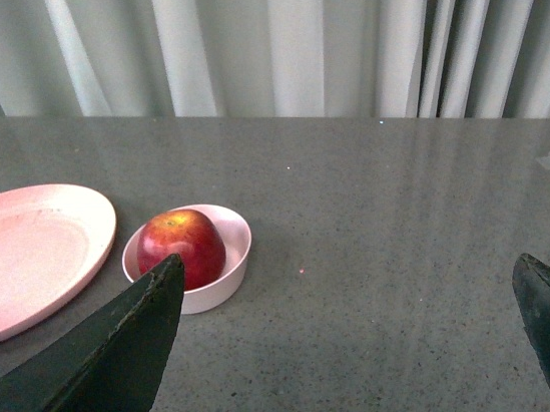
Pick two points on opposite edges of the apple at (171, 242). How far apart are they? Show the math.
Physical size ≈ 8.3 cm
Edges: (140, 231), (225, 263)
Apparent size = √((225 - 140)² + (263 - 231)²) = 91 px
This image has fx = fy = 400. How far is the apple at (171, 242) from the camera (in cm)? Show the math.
Depth = focal length · physical size / apparent size = 400 · 8.3 / 91 = 36.5 cm
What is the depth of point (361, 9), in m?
0.629
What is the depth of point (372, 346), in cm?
33.9
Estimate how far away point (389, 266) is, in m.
0.417
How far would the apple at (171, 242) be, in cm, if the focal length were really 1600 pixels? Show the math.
Depth = focal length · physical size / apparent size = 1600 · 8.3 / 91 = 145.9 cm
